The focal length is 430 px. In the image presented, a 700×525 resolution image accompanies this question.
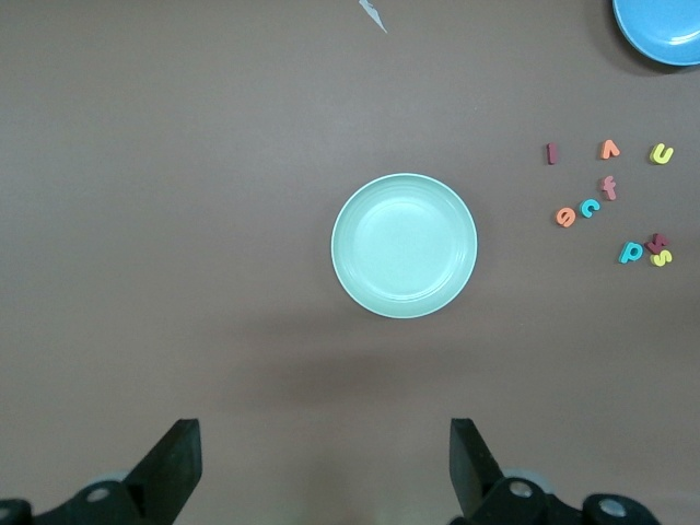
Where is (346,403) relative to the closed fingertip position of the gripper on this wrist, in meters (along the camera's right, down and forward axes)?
(0.000, 0.140, 0.466)

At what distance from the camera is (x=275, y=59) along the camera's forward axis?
0.561 m

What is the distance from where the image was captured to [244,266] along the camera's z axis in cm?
60.1

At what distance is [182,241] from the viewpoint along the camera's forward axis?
0.596 m

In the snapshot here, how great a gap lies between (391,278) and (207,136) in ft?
1.046

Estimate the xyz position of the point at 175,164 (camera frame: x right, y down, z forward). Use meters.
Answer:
(-0.245, -0.142, 0.581)

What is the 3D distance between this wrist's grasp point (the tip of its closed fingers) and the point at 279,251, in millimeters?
452

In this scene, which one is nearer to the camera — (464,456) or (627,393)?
(464,456)

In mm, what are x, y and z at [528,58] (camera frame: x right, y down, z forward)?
(234, -279, 561)

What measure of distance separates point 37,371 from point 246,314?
1.073 feet

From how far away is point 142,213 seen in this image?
0.590 m

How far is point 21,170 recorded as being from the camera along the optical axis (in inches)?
22.91

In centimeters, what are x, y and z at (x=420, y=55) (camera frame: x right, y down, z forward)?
(8.9, -28.2, 56.1)

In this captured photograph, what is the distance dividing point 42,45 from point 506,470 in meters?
0.892

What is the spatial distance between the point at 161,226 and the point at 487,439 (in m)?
0.570

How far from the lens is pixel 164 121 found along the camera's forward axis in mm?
572

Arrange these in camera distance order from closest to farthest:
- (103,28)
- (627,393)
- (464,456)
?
(464,456) → (103,28) → (627,393)

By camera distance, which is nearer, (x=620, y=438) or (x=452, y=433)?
(x=452, y=433)

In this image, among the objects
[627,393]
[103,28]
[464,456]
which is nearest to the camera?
[464,456]

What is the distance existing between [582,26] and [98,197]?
69.5 centimetres

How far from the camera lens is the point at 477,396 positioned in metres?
0.628

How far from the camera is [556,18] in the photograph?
0.553 m

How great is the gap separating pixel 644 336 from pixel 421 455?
373 mm

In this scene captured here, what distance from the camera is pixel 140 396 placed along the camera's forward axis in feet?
2.063

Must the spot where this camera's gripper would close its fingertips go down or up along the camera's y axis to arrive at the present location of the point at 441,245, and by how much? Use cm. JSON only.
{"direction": "up", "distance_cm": 9.3}

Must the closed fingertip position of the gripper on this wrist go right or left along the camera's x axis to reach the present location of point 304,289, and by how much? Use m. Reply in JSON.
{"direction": "left", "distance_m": 0.059}
